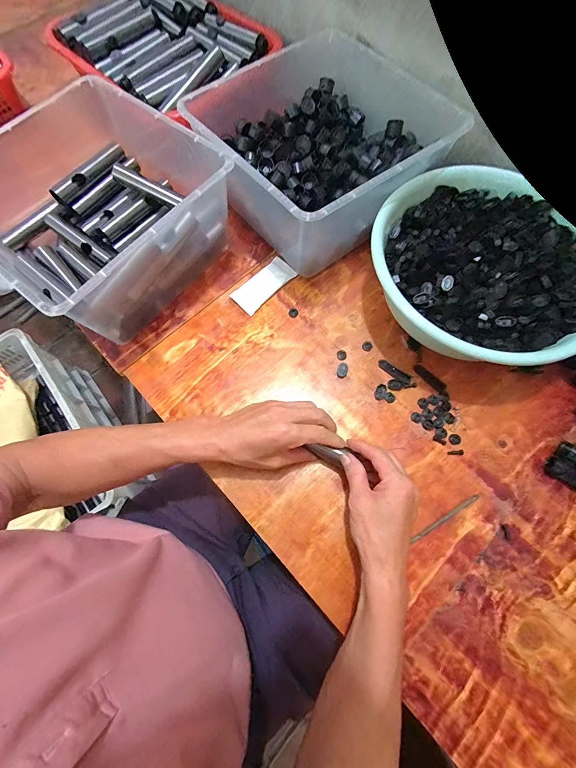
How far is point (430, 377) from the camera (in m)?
0.44
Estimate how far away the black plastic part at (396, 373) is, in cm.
44.8
